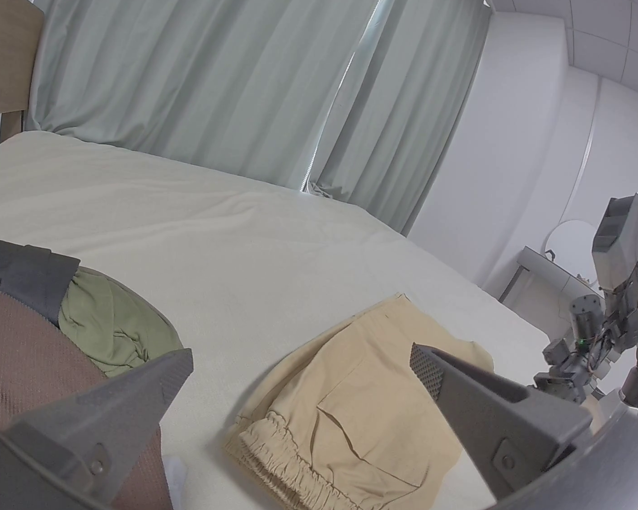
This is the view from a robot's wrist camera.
> depth of point (399, 347)
35.7 cm
> Work out how far point (230, 442) is from the camera's viewpoint.
14.7 cm
> What is the depth value of point (204, 104)?
83.0 cm
> Point (449, 346) and point (234, 146): how much farther off is the second one?
58.6 cm
> Looking at this photo, what's the depth of point (392, 302)?
49.8 cm
